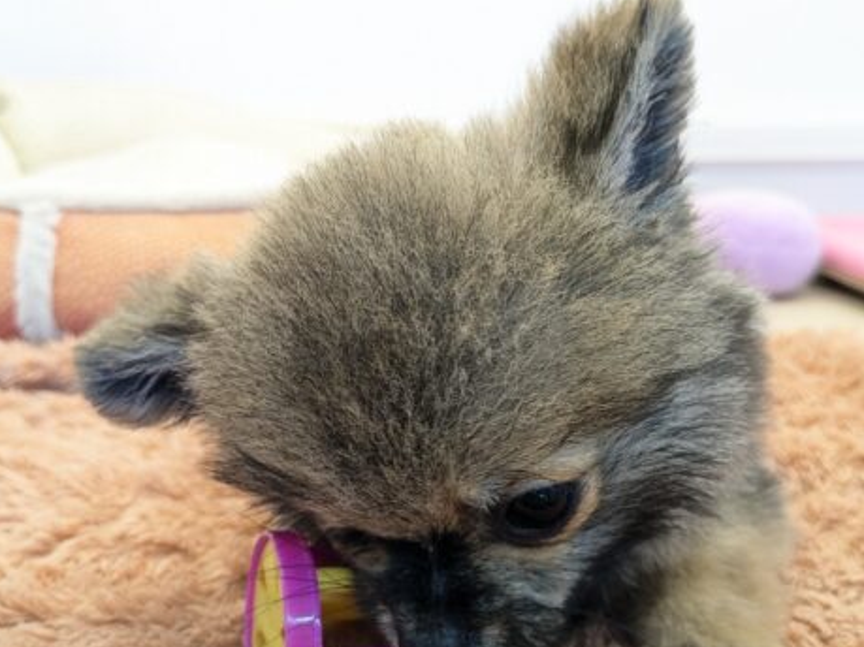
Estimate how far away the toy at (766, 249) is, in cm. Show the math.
Opposite edges: (699, 226), (820, 226)
Physical span ≈ 10.9 cm
Span in pixels = 820 - 699 = 121 px
Focal length ≈ 940 px
Distance = focal length * physical span / span in pixels = 940 * 10.9 / 121 = 84.7 cm
